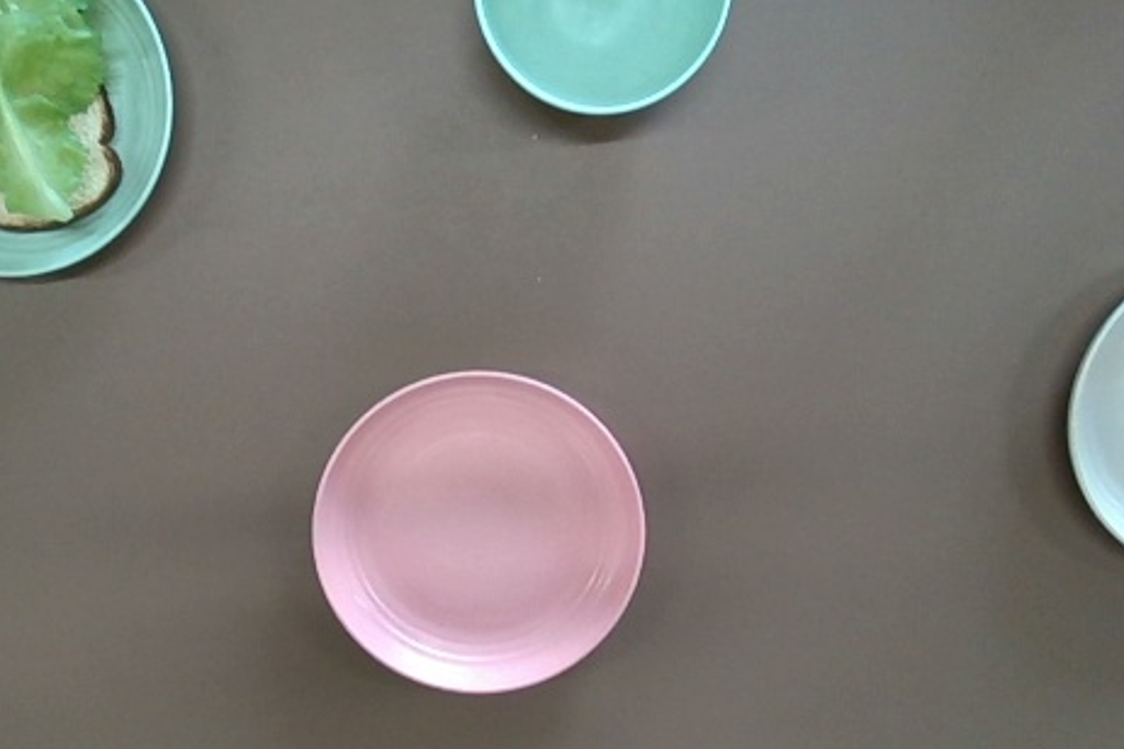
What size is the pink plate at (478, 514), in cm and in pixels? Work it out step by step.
True span ≈ 19.7 cm
Edges: (315, 532), (643, 532)
Apparent span = 643 − 315 = 328 px
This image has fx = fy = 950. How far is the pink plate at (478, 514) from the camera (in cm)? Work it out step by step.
Depth = focal length × true span ÷ apparent span = 950 × 19.7 ÷ 328 = 57.1 cm
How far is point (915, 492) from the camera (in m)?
0.57
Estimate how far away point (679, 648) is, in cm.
59.4
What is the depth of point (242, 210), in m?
0.56
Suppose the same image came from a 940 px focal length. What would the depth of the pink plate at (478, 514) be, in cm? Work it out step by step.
Depth = focal length × true span ÷ apparent span = 940 × 19.7 ÷ 328 = 56.5 cm
